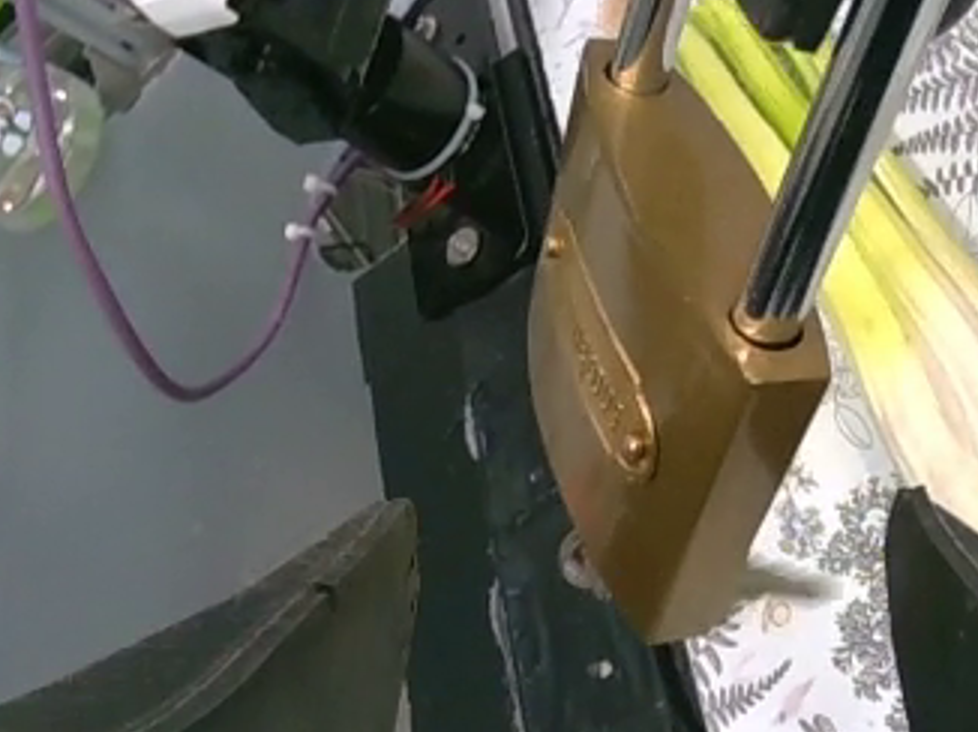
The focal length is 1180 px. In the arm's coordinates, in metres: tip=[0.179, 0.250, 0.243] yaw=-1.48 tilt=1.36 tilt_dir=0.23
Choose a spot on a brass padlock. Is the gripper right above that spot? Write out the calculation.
Brass padlock: pixel (673, 418)
Going straight down, the gripper lands at: (653, 524)
Offset right in the image ≈ 0.022 m
Offset up in the image ≈ -0.001 m
Image right, in the arm's axes = (cos(yaw), sin(yaw)) = (cos(-1.48), sin(-1.48)) = (0.091, -0.996)
Image up, in the arm's axes = (-sin(yaw), cos(yaw)) = (0.996, 0.091)
Move = offset right · image right + offset up · image up = 0.022 · (0.091, -0.996) + (-0.001) · (0.996, 0.091) = (0.001, -0.022) m
Goal = tip + move = (0.179, 0.250) + (0.001, -0.022) = (0.180, 0.228) m
Length of the move = √(0.001² + (-0.022)²) = 0.022 m
Lined up (within 0.02 m)? 0.022 ≥ 0.02, so no
